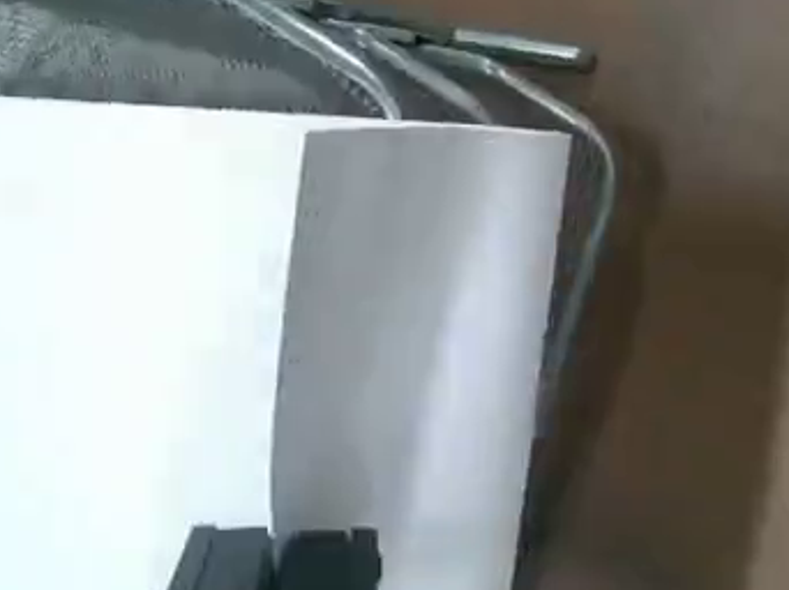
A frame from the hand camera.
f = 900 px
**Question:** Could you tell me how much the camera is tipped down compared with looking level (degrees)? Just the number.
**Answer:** 58

